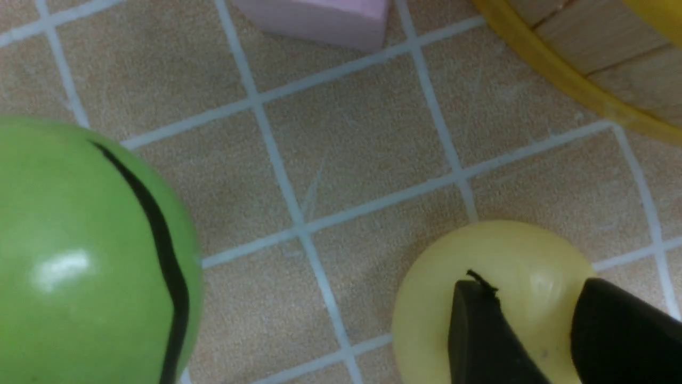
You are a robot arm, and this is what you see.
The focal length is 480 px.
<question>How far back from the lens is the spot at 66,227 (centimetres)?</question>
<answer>Looks like 8.0 centimetres.</answer>
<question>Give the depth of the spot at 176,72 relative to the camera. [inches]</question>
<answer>I'd estimate 5.4 inches.</answer>
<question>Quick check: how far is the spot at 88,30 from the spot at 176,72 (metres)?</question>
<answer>The distance is about 0.027 metres.</answer>
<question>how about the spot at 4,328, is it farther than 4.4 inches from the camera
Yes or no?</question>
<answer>No.</answer>
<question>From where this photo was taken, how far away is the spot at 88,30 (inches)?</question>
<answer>I'd say 5.4 inches.</answer>
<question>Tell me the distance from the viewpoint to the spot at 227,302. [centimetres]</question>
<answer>I'd say 14.3 centimetres.</answer>
